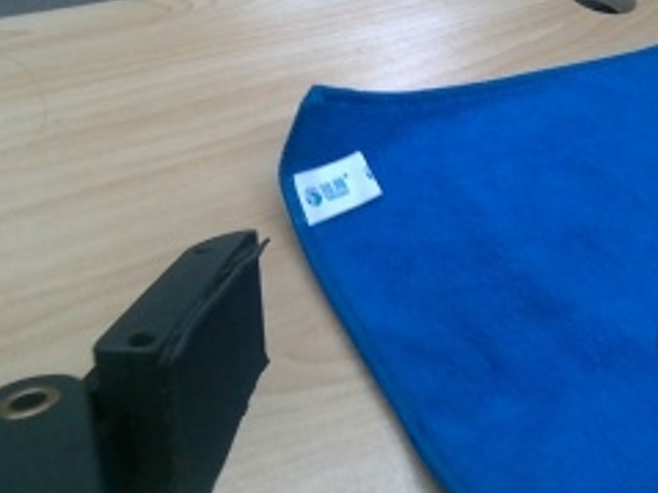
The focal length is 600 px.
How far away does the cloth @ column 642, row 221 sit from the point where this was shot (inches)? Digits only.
9.7
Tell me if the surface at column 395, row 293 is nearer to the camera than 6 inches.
no
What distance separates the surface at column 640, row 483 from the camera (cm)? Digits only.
17.9
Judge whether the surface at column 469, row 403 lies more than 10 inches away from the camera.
no
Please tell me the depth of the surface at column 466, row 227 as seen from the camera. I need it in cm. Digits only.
24.2
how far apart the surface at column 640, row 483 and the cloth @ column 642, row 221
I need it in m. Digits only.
0.117
